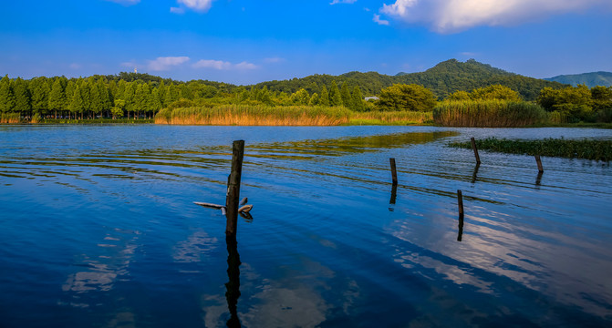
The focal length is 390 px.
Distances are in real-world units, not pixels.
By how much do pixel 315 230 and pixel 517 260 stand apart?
156 inches

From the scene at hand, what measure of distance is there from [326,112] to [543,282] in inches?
2308

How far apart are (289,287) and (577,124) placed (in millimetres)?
68531

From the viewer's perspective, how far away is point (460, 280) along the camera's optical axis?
629 centimetres

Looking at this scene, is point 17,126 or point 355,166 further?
point 17,126

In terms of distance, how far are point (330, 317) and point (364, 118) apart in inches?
2963

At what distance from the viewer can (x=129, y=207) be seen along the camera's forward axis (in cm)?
1040

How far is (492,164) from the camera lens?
20.1 m

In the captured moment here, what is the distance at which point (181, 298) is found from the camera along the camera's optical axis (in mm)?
5516

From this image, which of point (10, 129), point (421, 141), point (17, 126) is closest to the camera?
point (421, 141)

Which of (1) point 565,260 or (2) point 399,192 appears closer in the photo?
(1) point 565,260

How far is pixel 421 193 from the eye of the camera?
12938 mm

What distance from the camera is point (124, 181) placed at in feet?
46.0

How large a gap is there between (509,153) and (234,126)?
151 feet

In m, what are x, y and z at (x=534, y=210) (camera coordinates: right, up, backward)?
(6.31, -1.27, -10.84)

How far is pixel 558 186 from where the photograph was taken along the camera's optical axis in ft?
46.8

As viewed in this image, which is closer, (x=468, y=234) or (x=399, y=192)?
(x=468, y=234)

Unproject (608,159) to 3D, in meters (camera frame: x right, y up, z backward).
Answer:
(16.11, 0.22, -20.91)

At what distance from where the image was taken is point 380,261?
695 cm

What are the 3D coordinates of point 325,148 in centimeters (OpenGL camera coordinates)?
(139, 116, -2848)

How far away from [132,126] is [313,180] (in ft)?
195

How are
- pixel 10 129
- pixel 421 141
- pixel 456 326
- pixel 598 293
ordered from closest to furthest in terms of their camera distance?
pixel 456 326 → pixel 598 293 → pixel 421 141 → pixel 10 129

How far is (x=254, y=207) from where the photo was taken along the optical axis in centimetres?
1077
